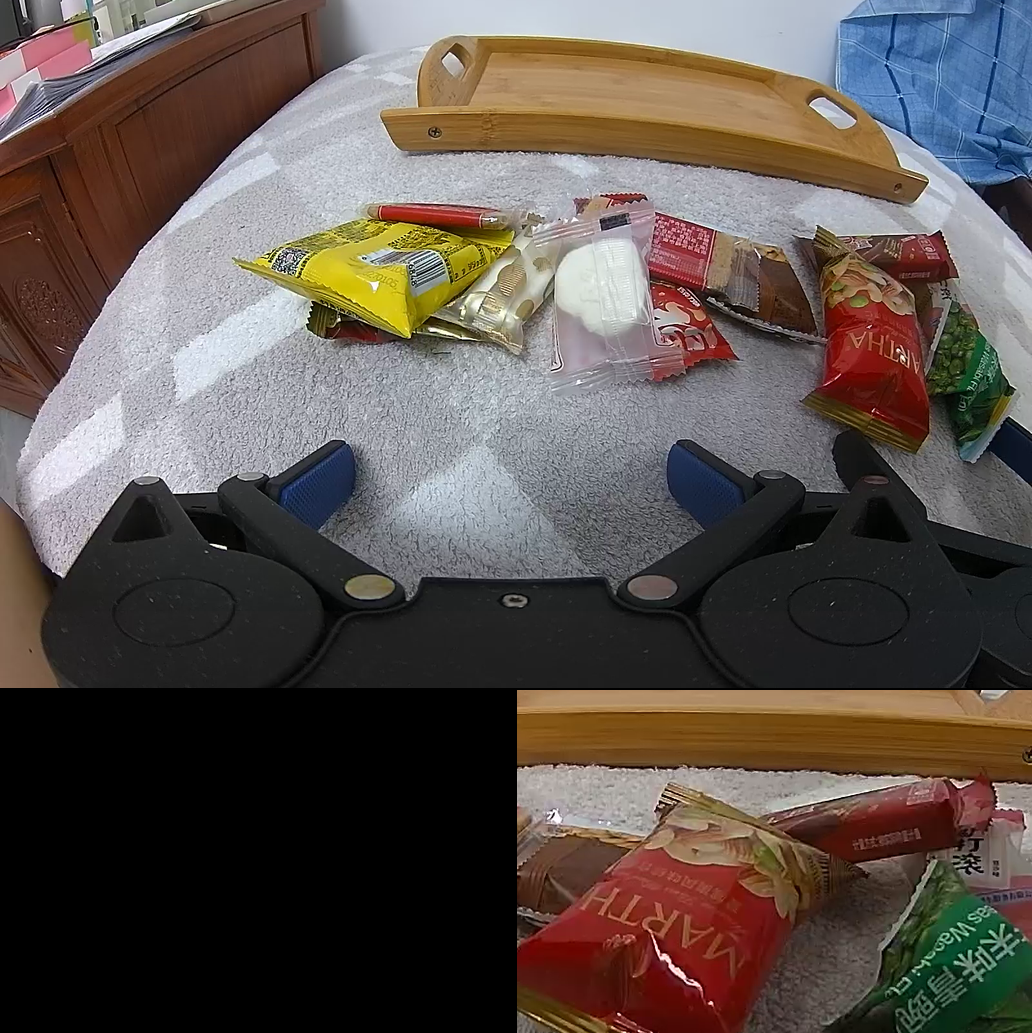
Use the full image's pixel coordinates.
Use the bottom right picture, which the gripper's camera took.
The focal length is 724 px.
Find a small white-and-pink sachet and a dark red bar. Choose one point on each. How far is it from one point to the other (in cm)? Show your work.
Small white-and-pink sachet: pixel (1006, 864), depth ≈ 19.6 cm
Dark red bar: pixel (886, 826), depth ≈ 20.4 cm
Gap across the image ≈ 3.5 cm
Depth gap = 20.4 - 19.6 = 0.8 cm
Straight-line distance = √(gap across the image² + depth gap²) = √(3.5² + 0.8²) = 3.6 cm
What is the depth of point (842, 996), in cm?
17.9
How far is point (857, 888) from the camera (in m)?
0.220
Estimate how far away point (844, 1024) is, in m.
0.168
